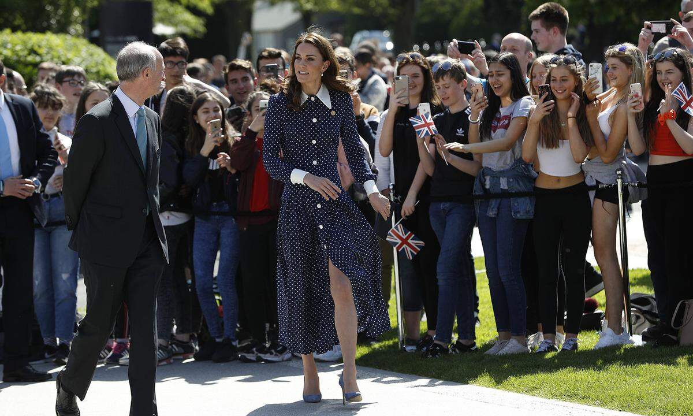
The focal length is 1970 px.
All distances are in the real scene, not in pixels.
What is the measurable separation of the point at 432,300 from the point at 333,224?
3345 millimetres

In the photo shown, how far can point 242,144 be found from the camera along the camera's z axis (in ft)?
51.7

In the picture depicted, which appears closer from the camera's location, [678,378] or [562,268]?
[678,378]

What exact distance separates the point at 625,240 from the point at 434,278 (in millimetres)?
1913

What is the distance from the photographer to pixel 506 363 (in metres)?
14.0

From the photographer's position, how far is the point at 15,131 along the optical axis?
15.2 m

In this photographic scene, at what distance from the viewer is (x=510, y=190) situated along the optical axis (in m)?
14.8

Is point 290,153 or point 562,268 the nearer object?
point 290,153

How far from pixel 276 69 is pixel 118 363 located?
303 cm

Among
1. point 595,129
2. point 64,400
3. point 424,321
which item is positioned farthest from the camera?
point 424,321

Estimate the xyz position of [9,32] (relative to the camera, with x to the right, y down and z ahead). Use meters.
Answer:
(-5.61, -2.93, 32.72)

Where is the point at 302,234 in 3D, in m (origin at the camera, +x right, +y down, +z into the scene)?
(-0.29, 0.17, 12.88)

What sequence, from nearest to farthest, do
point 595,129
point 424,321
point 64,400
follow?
point 64,400 → point 595,129 → point 424,321

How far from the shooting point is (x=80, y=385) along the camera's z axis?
11.4m

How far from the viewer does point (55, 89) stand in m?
17.1

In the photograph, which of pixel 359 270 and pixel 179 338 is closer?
pixel 359 270

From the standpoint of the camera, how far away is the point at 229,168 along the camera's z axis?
52.3ft

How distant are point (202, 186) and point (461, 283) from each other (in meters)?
2.46

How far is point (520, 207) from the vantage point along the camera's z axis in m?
14.6

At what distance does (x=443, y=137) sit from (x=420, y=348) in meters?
1.75

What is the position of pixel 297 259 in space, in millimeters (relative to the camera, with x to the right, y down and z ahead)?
(-325, 340, 12930)

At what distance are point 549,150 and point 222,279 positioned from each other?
315cm

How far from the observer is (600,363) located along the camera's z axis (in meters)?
13.4
